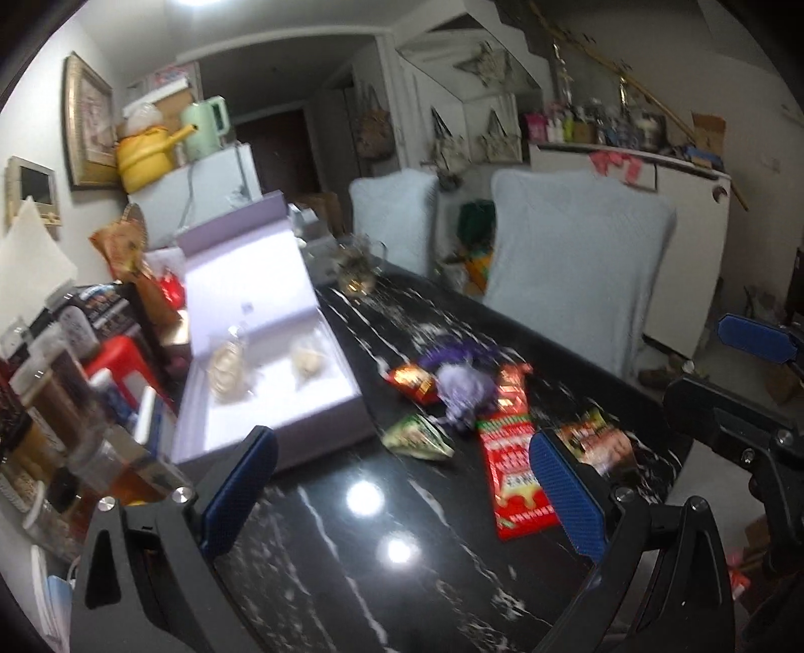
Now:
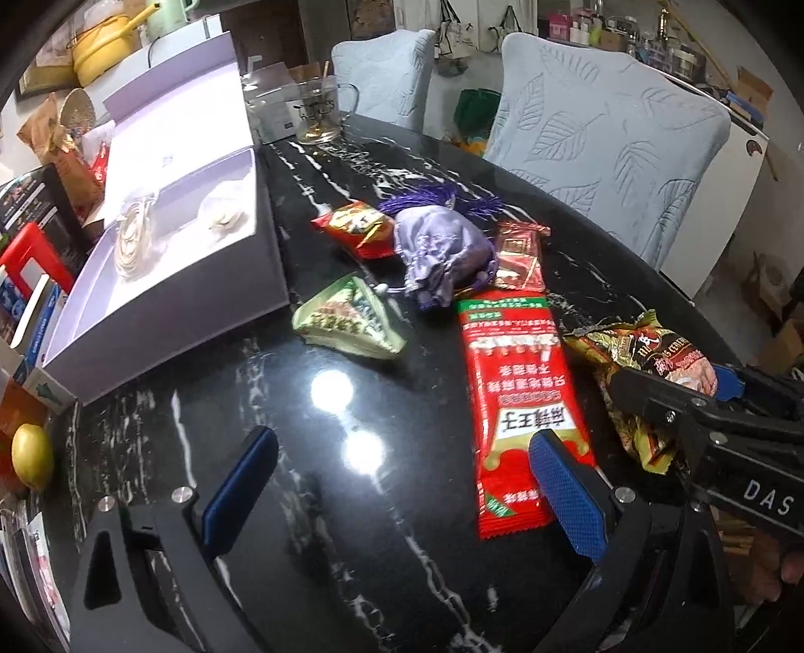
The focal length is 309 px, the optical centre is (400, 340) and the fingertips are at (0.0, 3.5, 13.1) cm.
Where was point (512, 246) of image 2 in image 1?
[508, 382]
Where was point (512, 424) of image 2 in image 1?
[511, 483]
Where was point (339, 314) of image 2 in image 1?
[414, 438]
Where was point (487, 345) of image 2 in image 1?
[494, 445]
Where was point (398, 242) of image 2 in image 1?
[440, 392]
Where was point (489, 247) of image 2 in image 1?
[493, 388]
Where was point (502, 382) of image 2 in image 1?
[504, 463]
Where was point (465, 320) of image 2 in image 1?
[481, 433]
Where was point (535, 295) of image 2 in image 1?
[522, 414]
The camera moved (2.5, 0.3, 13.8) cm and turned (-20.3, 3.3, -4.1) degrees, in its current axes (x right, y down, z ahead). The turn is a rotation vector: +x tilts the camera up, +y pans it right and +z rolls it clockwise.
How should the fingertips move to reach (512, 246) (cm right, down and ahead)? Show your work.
Match in image 1: (508, 382)
Lens distortion: too large to triangulate
Depth ≈ 19.7 cm
Right of the camera ≈ 7.8 cm
Down from the camera ≈ -6.5 cm
From the fingertips = (right, down, depth) - fingertips = (7.8, -6.5, 19.7) - (0.0, 3.5, 13.1) = (7.8, -10.0, 6.6) cm
Between the fingers? no
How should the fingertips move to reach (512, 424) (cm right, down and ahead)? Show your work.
Match in image 1: (511, 483)
Lens distortion: too large to triangulate
Depth ≈ 12.7 cm
Right of the camera ≈ 5.0 cm
Down from the camera ≈ 3.7 cm
From the fingertips = (right, down, depth) - fingertips = (5.0, 3.7, 12.7) - (0.0, 3.5, 13.1) = (5.0, 0.2, -0.4) cm
Between the fingers? maybe
